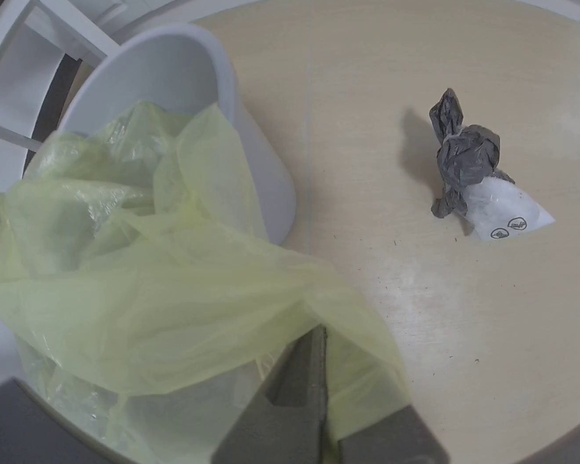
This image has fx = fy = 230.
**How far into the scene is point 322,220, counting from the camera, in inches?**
13.0 in.

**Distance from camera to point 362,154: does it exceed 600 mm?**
No.

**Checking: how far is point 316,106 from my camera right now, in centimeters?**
34.0 cm.

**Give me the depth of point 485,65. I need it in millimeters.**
253 mm.

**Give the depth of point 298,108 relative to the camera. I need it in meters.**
0.348 m.

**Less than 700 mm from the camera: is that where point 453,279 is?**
Yes.

